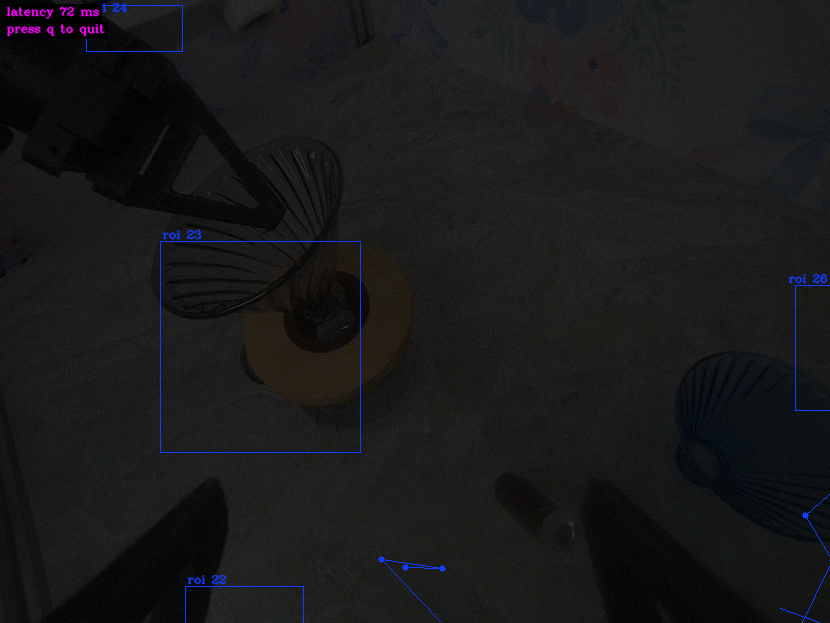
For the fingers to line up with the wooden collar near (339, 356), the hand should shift 0.04 metres left.
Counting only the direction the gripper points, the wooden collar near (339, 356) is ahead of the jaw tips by 0.14 metres.
